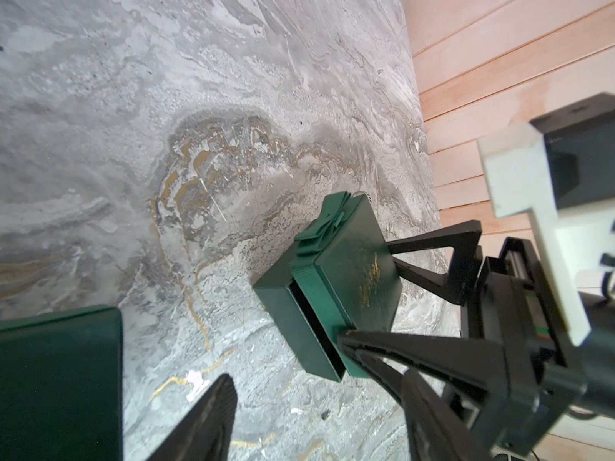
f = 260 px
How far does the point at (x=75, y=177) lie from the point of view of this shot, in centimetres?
roughly 11.2 cm
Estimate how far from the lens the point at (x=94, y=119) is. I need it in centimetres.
roughly 11.9 cm
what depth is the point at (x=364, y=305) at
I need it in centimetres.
roughly 15.4 cm
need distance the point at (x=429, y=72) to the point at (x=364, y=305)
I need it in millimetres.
roughly 545 mm
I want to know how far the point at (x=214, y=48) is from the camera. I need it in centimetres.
roughly 16.8 cm
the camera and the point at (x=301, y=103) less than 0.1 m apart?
no
